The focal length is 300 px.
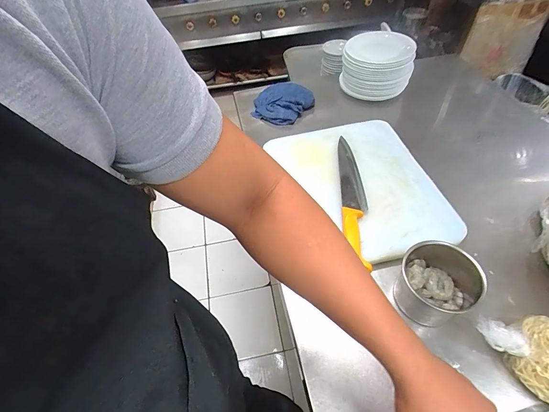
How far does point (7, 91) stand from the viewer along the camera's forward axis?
13.1cm

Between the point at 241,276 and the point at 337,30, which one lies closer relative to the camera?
the point at 241,276

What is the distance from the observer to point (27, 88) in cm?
13.6

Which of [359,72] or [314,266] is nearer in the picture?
[314,266]

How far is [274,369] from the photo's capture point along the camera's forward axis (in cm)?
127.4

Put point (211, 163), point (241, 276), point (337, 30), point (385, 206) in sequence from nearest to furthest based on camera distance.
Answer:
point (211, 163) → point (385, 206) → point (241, 276) → point (337, 30)

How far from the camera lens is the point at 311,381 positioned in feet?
1.532

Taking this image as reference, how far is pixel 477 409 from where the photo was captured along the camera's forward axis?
30.9 cm

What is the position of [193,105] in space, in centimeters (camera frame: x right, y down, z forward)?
(-6.2, -7.7, 23.4)

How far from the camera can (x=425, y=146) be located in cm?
82.5

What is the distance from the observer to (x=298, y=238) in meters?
0.318

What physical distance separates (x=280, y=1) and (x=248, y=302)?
1.823 meters

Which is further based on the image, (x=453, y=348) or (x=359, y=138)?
(x=359, y=138)

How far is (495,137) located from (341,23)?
1662 millimetres

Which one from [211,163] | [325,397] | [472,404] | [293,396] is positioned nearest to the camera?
[211,163]

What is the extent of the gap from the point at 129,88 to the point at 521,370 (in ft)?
1.949

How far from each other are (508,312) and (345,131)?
510mm

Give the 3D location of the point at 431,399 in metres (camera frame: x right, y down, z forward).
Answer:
(0.156, 0.192, 0.303)

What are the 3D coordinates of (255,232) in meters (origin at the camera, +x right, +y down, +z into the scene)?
(-0.021, 0.029, 0.333)

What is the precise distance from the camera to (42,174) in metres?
0.142

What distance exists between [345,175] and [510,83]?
1310mm

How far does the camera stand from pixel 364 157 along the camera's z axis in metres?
0.721

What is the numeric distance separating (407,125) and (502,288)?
0.499 metres
